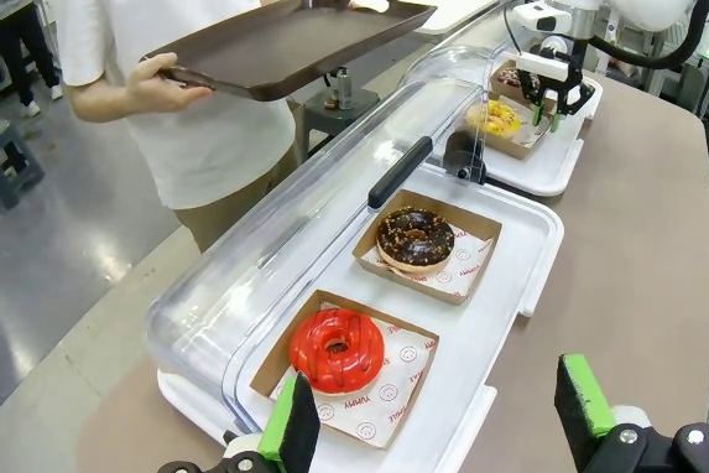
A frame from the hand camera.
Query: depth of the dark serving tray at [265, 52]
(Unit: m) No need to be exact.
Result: 0.56 metres.
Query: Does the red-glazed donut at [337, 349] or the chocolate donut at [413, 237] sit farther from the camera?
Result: The chocolate donut.
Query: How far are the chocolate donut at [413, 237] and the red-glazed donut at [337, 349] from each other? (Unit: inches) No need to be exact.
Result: 7 inches.
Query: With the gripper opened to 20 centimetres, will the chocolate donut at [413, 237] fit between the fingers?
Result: Yes.
